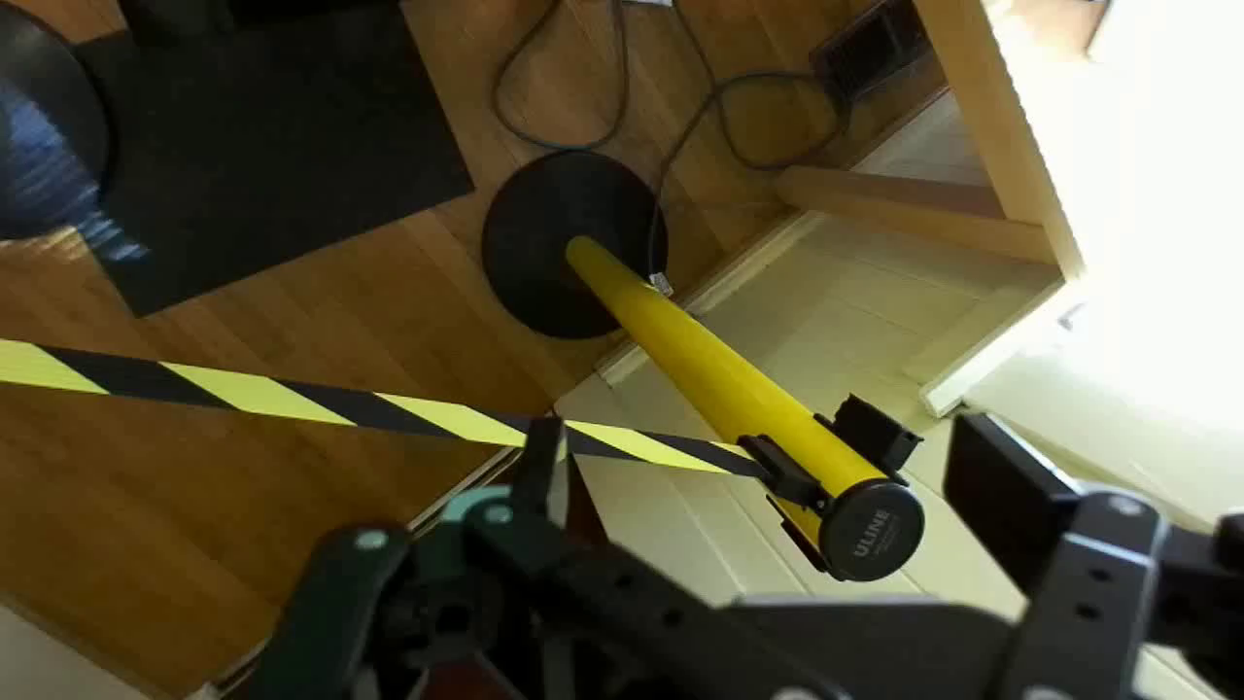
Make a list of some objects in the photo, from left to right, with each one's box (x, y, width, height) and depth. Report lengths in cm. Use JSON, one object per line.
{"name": "round black base", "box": [0, 1, 110, 238], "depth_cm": 107.6}
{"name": "black floor mat", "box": [78, 5, 395, 310], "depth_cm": 118.1}
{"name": "round black base", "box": [482, 152, 186, 186], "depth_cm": 136.0}
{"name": "yellow stanchion post", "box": [567, 236, 356, 344], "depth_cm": 44.1}
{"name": "wooden table", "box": [778, 0, 356, 414], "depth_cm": 69.4}

